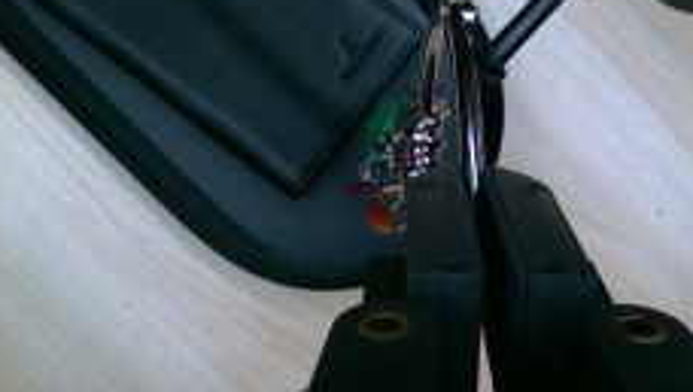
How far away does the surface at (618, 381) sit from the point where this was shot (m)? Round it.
about 0.06m
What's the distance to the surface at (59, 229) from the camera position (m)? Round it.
about 0.32m
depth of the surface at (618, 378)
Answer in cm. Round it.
about 6cm
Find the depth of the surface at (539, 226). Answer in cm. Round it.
about 9cm
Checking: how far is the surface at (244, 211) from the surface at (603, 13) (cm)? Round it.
about 20cm
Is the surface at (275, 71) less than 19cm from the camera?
no
